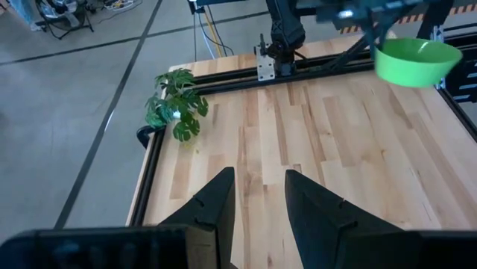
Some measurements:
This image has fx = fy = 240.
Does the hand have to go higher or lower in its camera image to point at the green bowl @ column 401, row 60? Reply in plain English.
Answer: The gripper, to aim squarely at the green bowl, must move in the image up.
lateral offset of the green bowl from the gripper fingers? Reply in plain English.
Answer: The arm's lateral step to align the jaws with the green bowl is 0.235 meters right.
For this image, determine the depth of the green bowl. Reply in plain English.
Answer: From the lens, the green bowl is about 0.366 meters away.
